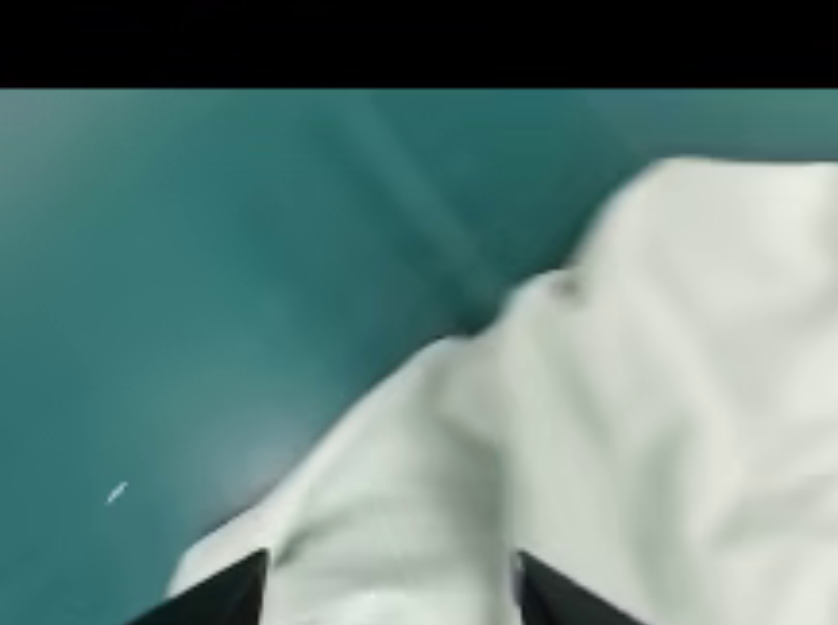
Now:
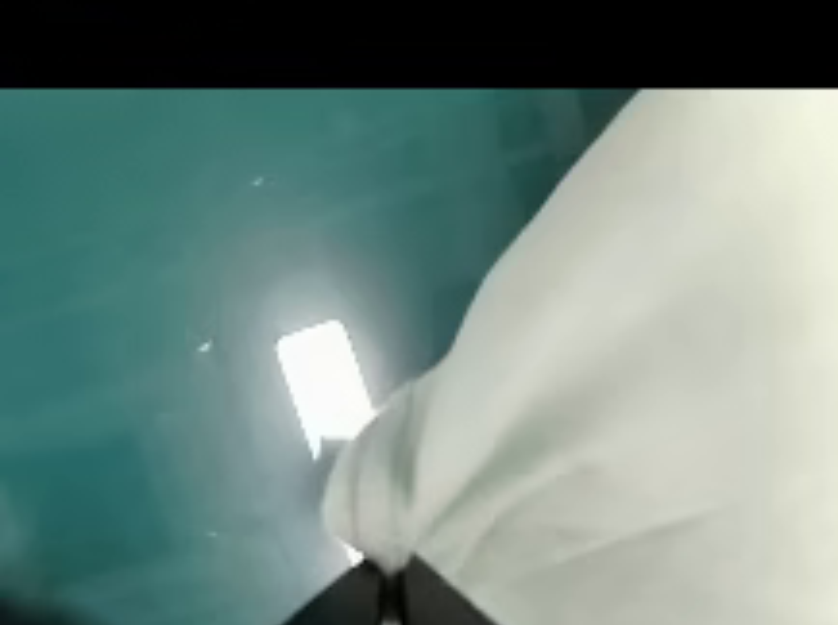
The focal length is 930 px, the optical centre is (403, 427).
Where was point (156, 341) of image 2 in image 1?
out of view
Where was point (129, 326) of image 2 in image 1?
out of view
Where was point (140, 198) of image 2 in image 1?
out of view
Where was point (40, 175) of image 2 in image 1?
out of view
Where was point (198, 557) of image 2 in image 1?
out of view
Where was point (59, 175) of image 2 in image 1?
out of view
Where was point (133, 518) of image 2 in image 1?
out of view
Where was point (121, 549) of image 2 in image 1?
out of view
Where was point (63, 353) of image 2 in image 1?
out of view
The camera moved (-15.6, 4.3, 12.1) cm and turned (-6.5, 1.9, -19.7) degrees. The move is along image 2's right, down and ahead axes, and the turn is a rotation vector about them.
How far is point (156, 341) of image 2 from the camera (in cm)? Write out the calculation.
Same point in image 1: out of view, so can't triangulate
Depth ≈ 27.4 cm
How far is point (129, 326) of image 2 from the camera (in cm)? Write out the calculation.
Same point in image 1: out of view, so can't triangulate
Depth ≈ 27.4 cm
